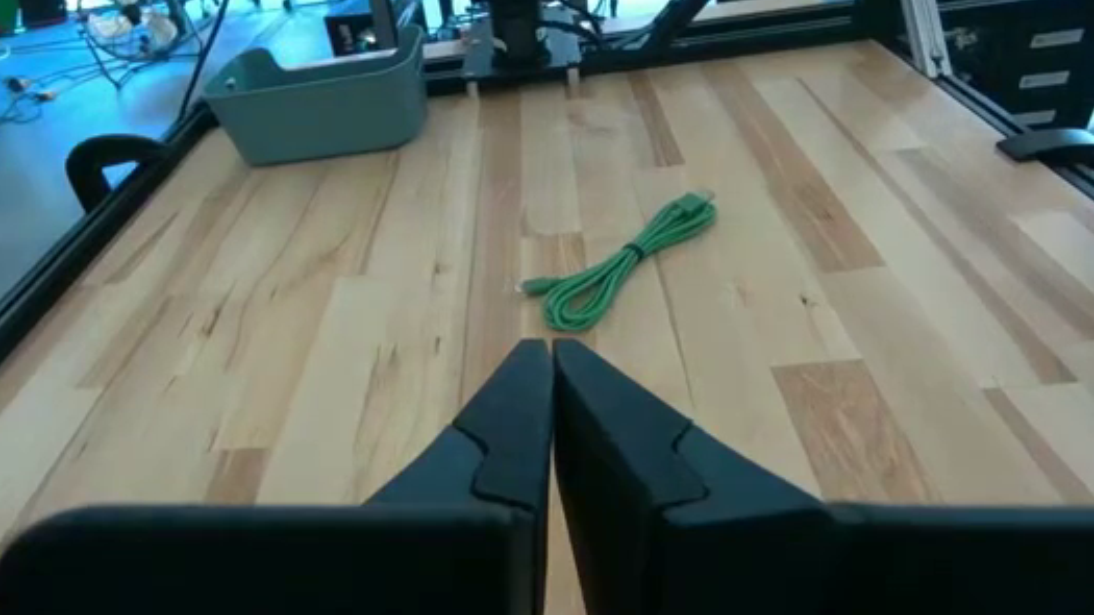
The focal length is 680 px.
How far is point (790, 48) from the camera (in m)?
0.711
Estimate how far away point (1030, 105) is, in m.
0.713
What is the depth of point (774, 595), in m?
0.040
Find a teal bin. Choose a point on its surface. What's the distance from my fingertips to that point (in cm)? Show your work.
Where the fingertips would meet: pixel (552, 375), depth ≈ 11.0 cm
Teal bin: pixel (344, 107), depth ≈ 63.7 cm
Ahead = object depth - fingertip depth = 63.7 - 11.0 = 52.7 cm
Right of the fingertips ≈ -14.7 cm
Down from the fingertips ≈ -16.0 cm
Distance = √(ahead² + right² + down²) = √(52.7² + (-14.7)² + (-16.0)²) = 57.0 cm
